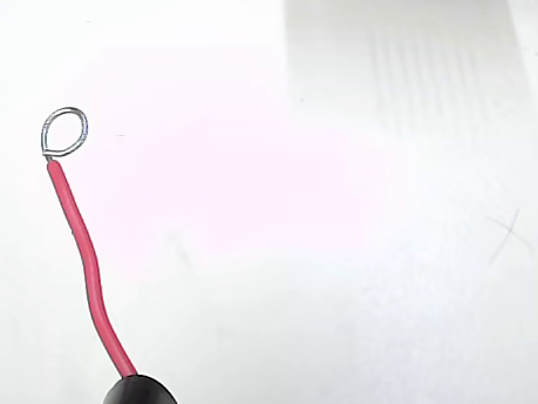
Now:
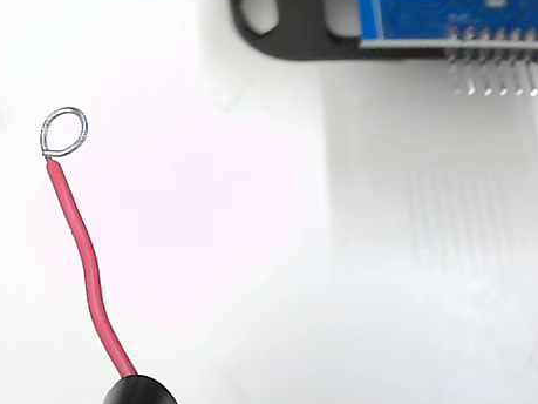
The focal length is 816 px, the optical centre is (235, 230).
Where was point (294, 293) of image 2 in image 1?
[269, 155]
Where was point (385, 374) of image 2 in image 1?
[367, 243]
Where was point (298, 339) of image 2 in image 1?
[272, 202]
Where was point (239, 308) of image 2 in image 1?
[208, 167]
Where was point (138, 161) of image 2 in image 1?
[108, 24]
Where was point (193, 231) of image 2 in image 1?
[163, 91]
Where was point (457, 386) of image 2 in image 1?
[447, 261]
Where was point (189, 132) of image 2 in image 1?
out of view
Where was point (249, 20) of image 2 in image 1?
out of view
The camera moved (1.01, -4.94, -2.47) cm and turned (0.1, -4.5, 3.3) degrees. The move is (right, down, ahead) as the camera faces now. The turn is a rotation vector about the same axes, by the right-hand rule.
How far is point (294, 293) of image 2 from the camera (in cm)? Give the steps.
Match in image 1: (269, 155)
Lens distortion: small
With the camera's turn undone = (269, 155) rotated by (-0.1, 4.5, -3.3) degrees = (329, 152)
Shift in y = 152 - 293 = -141 px
Pixels from centre = 152 - 230 = -78 px
Depth = (focal length * move down - pixels from centre * move ahead) / shift = (816 * (-4.94) - (-78) * (-2.47)) / (-141) = (-4031.04 - 192.66) / (-141) = -4223.7 / (-141) = 30.0 cm
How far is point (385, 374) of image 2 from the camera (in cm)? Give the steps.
Match in image 1: (367, 243)
Lens distortion: small
With the camera's turn undone = (367, 243) rotated by (-0.1, 4.5, -3.3) degrees = (434, 235)
Shift in y = 235 - 374 = -139 px
Pixels from centre = 235 - 230 = 5 px
Depth = (focal length * move down - pixels from centre * move ahead) / shift = (816 * (-4.94) - 5 * (-2.47)) / (-139) = (-4031.04 - (-12.35)) / (-139) = -4018.69 / (-139) = 28.9 cm
